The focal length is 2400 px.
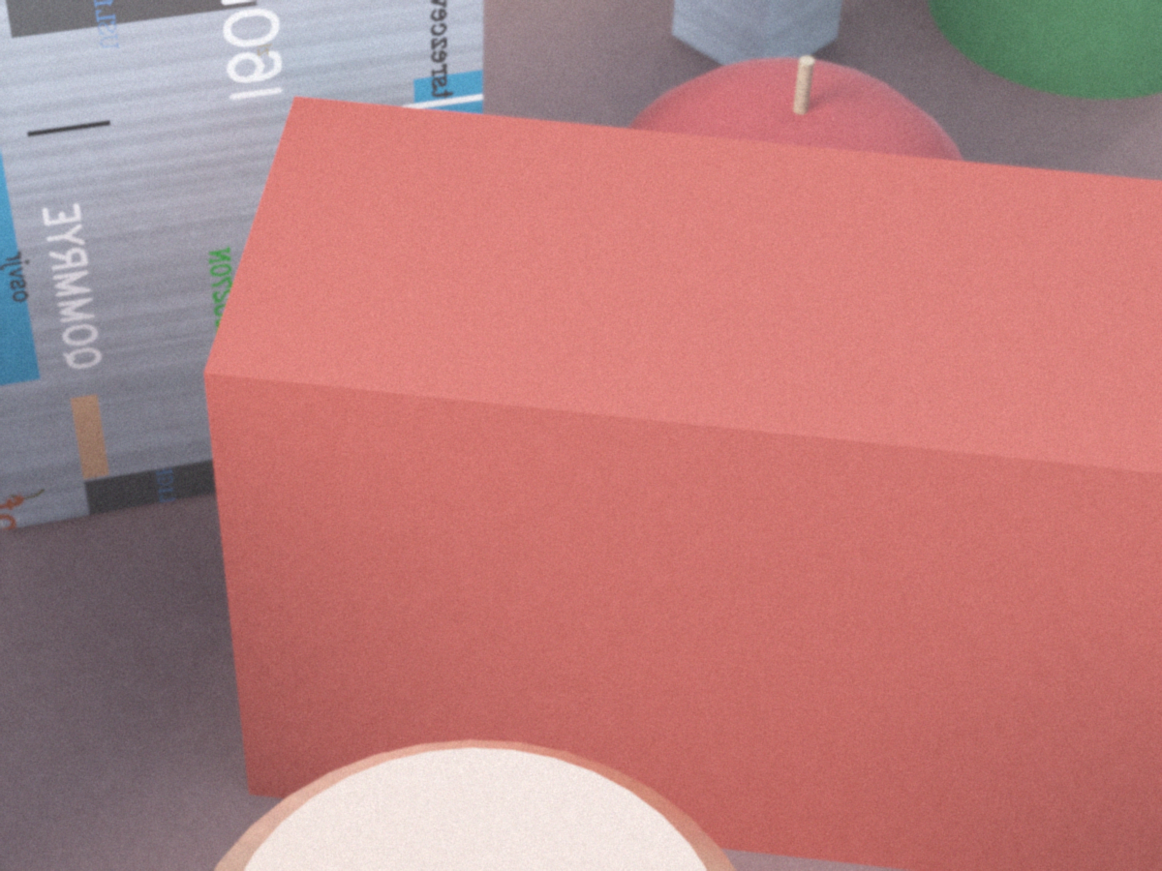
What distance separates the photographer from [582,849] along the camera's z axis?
215 millimetres

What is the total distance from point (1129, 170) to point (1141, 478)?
206 millimetres

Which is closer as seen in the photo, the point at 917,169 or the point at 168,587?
the point at 917,169

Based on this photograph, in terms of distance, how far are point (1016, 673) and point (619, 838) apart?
0.137 meters

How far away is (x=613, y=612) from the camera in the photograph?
1.117 feet

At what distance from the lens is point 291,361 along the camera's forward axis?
31.8 cm

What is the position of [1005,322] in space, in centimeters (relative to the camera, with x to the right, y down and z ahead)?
(5.8, -1.5, 32.8)

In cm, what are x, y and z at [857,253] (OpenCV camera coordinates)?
(3.9, -2.6, 33.8)

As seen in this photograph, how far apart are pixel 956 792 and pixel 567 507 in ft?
0.265

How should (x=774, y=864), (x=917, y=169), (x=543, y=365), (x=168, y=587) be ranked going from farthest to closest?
(x=168, y=587) → (x=774, y=864) → (x=917, y=169) → (x=543, y=365)

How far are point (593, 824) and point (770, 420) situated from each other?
0.106m

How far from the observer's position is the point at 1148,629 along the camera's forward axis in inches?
13.00

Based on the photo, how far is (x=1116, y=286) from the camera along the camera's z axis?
33.4cm

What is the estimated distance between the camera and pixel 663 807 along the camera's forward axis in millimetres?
221

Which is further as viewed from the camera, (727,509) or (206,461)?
(206,461)

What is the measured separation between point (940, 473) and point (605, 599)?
5.4 centimetres

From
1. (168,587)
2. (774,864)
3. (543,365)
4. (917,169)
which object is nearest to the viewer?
(543,365)

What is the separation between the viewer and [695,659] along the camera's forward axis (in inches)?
13.61

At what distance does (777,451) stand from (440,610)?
6.0 centimetres

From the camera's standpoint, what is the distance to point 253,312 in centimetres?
32.5

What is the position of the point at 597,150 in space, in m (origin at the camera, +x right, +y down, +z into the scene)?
(0.002, -0.042, 0.352)

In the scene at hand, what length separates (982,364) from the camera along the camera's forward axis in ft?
1.057
